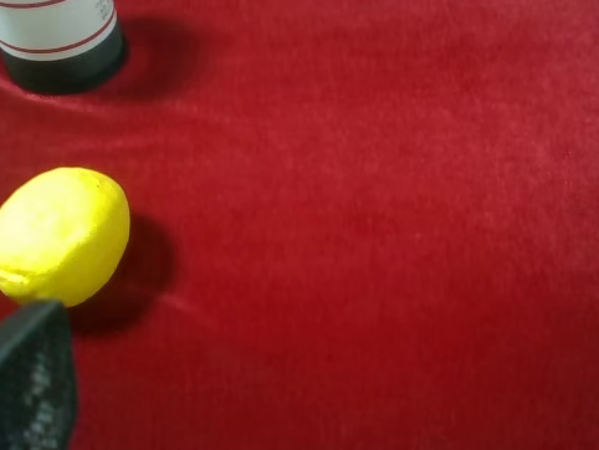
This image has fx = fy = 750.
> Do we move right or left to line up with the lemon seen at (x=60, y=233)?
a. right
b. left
b
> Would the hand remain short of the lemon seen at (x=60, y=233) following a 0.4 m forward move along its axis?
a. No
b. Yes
a
